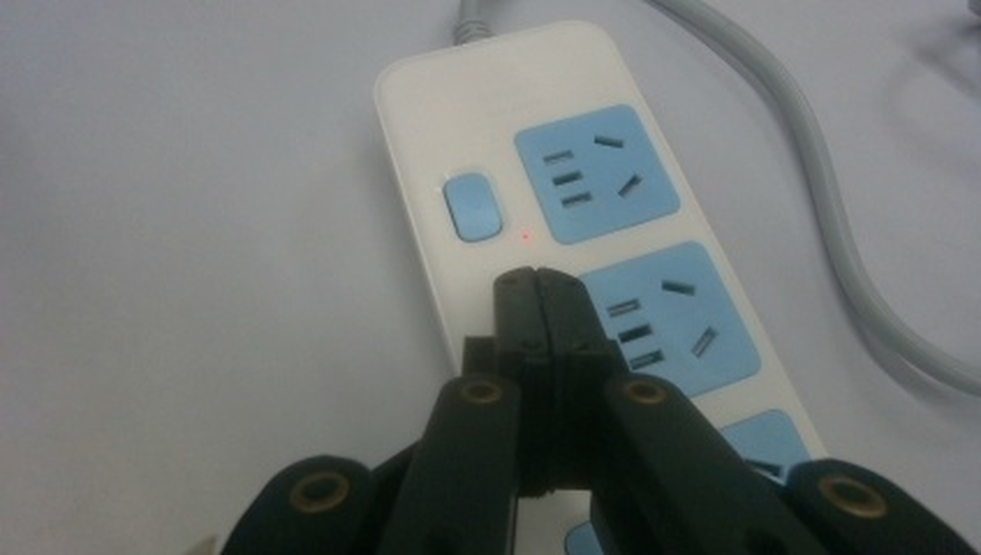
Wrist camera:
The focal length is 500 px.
> If a level laser beam moves upward across the image from its bottom, which of the strip or the blue switch does it cross first?
the blue switch
> If this picture were rotated 90 degrees counterclockwise, which of the strip or the blue switch would be further left?
the strip
